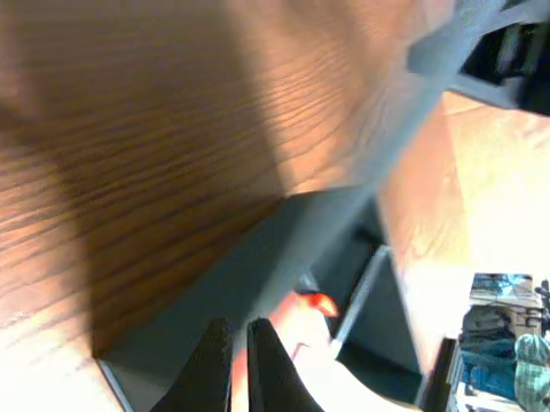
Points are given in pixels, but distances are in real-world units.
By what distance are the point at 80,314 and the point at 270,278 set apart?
9.9cm

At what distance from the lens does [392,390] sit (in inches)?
12.23

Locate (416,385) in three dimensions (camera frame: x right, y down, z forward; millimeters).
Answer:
(118, 151, 321)

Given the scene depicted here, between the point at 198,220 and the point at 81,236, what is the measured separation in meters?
0.08

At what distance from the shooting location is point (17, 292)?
0.510 ft

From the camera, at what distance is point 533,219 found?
0.88 metres

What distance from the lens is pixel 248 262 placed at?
23.6 centimetres

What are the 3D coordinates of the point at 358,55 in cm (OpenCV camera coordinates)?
(10.8, -19.9, 50.2)

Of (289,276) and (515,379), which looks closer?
(289,276)

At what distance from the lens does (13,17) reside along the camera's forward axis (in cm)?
16.5

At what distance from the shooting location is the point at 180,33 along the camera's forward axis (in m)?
0.25

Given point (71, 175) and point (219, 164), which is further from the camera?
point (219, 164)

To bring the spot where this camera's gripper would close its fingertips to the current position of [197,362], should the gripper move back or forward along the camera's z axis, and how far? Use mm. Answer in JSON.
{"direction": "back", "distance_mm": 26}

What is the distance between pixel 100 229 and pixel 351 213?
162 mm

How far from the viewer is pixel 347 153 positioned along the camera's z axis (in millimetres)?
445

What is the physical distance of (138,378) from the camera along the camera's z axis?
0.17m

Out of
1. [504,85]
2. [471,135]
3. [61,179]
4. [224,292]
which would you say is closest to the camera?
[61,179]

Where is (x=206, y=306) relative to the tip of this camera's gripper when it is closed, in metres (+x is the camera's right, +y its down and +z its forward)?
(-0.028, 0.021, 0.106)

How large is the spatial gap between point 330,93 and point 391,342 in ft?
0.87

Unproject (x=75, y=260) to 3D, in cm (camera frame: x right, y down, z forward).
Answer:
(-10.0, 2.7, 17.8)

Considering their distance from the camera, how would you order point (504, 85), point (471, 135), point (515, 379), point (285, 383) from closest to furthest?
point (285, 383)
point (504, 85)
point (471, 135)
point (515, 379)

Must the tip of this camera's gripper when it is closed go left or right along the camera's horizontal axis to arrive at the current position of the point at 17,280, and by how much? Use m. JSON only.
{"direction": "left", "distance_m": 0.106}

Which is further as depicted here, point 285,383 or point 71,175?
point 71,175

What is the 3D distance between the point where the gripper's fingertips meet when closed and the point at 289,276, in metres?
0.11

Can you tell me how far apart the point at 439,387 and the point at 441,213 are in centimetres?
32.1

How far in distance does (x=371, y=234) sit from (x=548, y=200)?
0.77 m

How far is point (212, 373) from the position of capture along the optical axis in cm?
6.4
